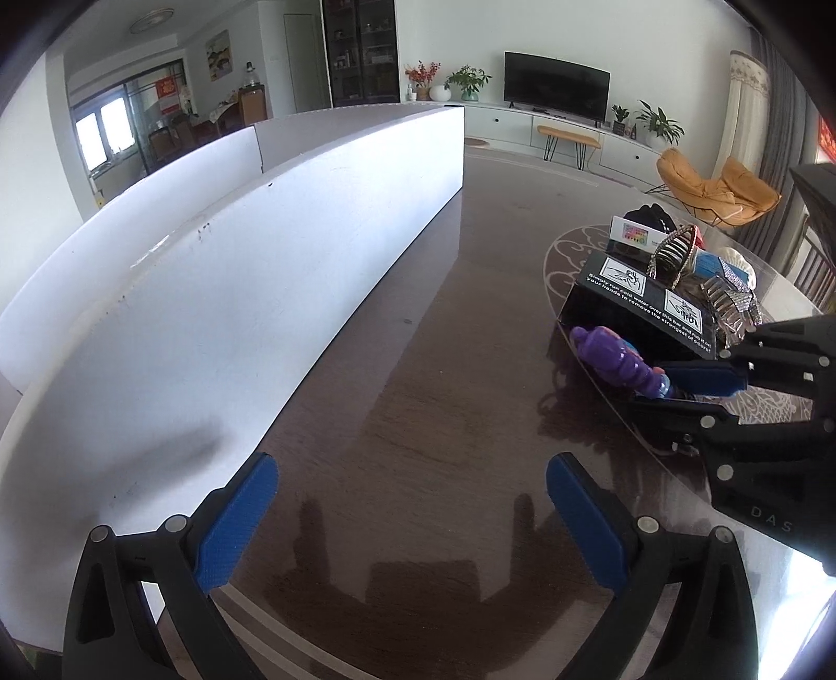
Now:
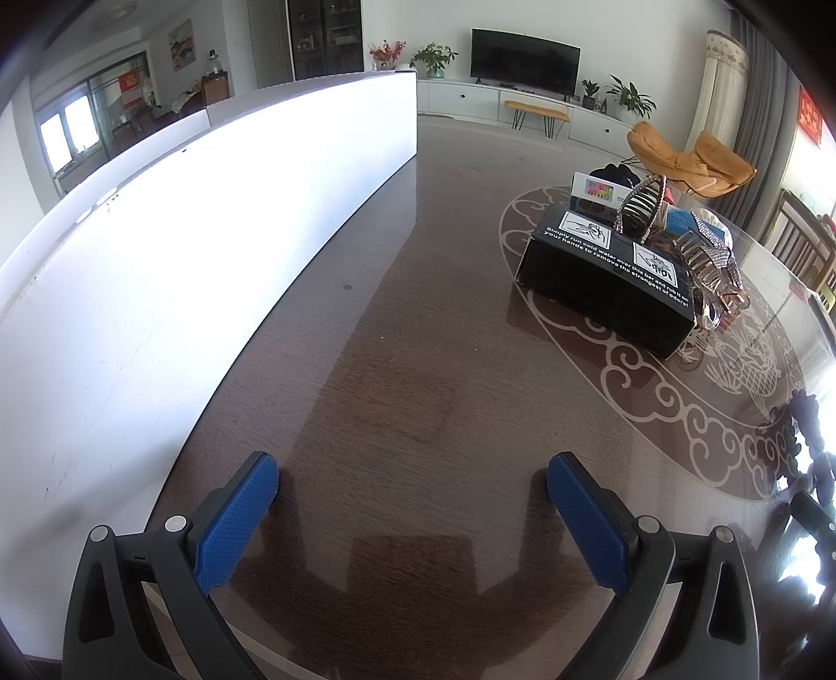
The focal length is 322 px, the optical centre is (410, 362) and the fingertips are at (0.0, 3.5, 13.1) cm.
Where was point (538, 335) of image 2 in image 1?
[577, 373]
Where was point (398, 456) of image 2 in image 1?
[433, 479]
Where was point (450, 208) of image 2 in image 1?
[496, 246]
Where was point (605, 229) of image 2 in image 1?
[641, 276]
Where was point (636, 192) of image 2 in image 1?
[670, 240]
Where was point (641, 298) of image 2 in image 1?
[669, 343]
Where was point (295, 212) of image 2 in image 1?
[356, 246]
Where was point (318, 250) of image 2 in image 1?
[377, 283]
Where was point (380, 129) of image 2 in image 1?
[431, 165]
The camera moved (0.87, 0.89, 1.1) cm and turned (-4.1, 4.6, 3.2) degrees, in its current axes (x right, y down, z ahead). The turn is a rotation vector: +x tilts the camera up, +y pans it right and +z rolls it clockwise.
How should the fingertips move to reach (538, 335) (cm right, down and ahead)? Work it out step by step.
Same point in image 1: (577, 373)
Lens distortion: too large to triangulate
Depth by eye ≈ 17.5 cm
Right of the camera ≈ 7.4 cm
Down from the camera ≈ -1.6 cm
Offset = (right, down, depth) − fingertips = (7.4, -1.6, 17.5) − (0.0, 3.5, 13.1) = (7.4, -5.1, 4.4) cm
Between the fingers? no
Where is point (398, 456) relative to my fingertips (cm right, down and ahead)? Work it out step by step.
Same point in image 1: (433, 479)
Lens distortion: too large to triangulate
Depth by eye ≈ 13.6 cm
Right of the camera = (x − centre x) × depth / focal length = (398 − 410) × 13.6 / 322 = -0.5 cm
Down from the camera = (y − centre y) × depth / focal length = (456 − 362) × 13.6 / 322 = 4.0 cm
Offset = (right, down, depth) − fingertips = (-0.5, 4.0, 13.6) − (0.0, 3.5, 13.1) = (-0.5, 0.5, 0.5) cm
Between the fingers? yes
